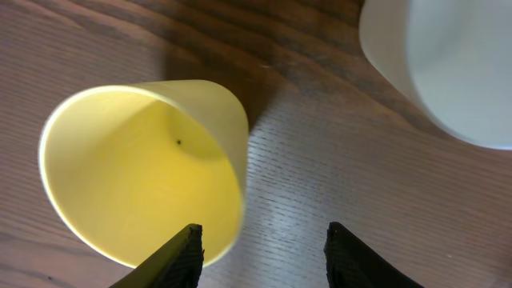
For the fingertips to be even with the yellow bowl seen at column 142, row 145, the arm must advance 6 cm.
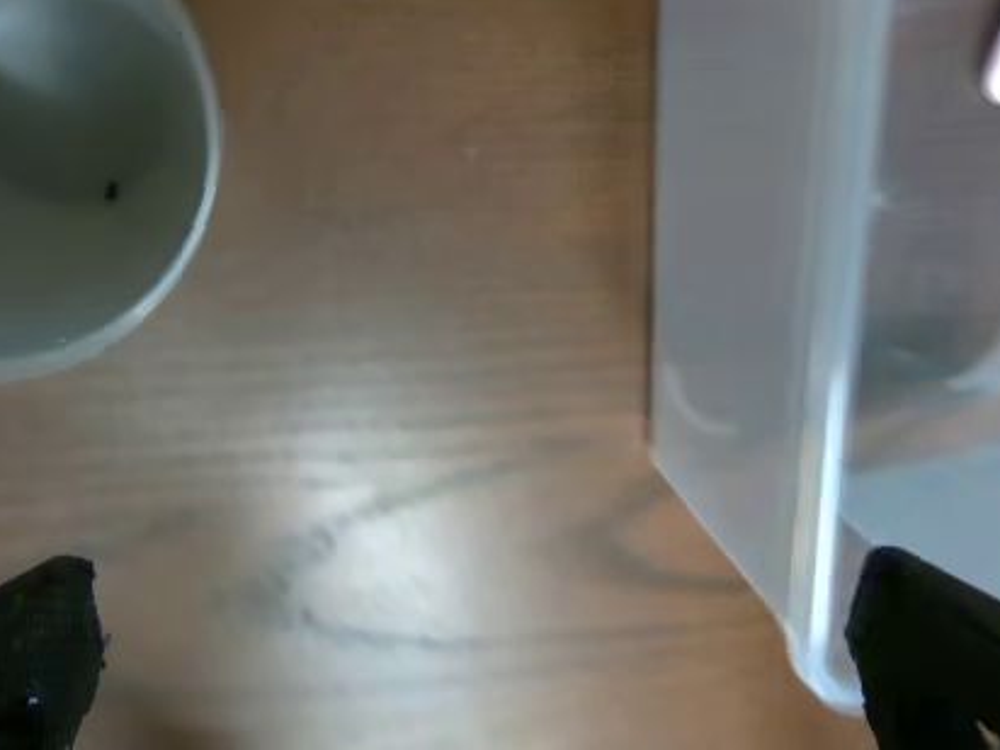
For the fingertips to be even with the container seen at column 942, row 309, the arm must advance 18 cm.
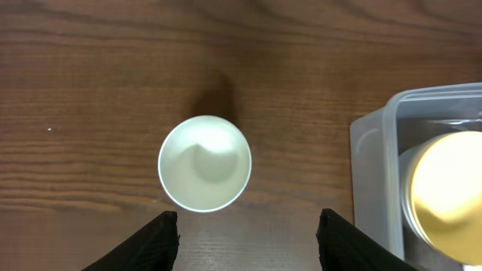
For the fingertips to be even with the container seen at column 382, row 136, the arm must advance 11 cm.
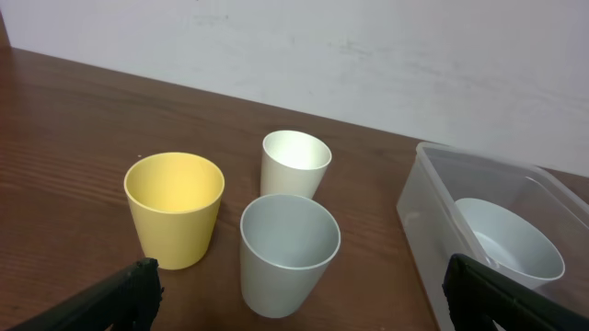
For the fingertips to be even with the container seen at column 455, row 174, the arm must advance 27 cm.
